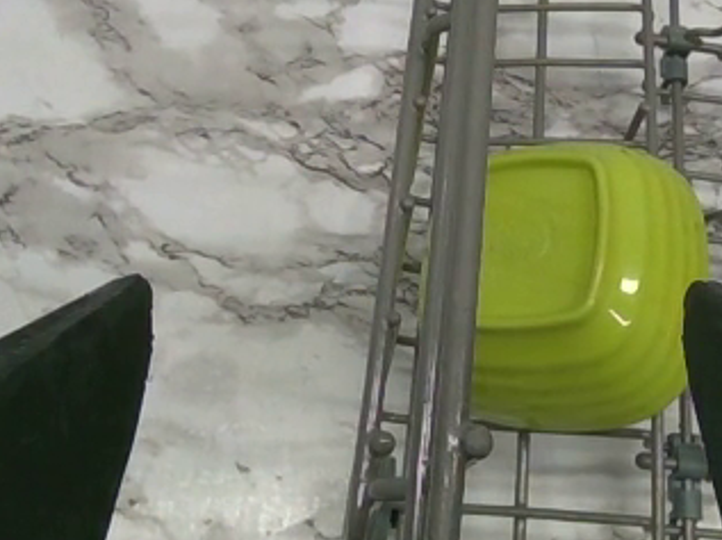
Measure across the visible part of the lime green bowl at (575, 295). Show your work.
Actual size ≈ 9.4 cm
Opposite edges: (583, 430), (603, 144)
Size in the image = √((603 - 583)² + (430 - 144)²) = 287 px
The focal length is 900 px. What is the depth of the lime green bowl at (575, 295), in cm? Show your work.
Distance from the camera = focal length · actual size / size in the image = 900 · 9.4 / 287 = 29.5 cm
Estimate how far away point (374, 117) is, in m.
0.419
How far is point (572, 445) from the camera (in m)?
0.361
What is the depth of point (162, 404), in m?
0.351
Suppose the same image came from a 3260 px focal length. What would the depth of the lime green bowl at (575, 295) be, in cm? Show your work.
Distance from the camera = focal length · actual size / size in the image = 3260 · 9.4 / 287 = 106.8 cm
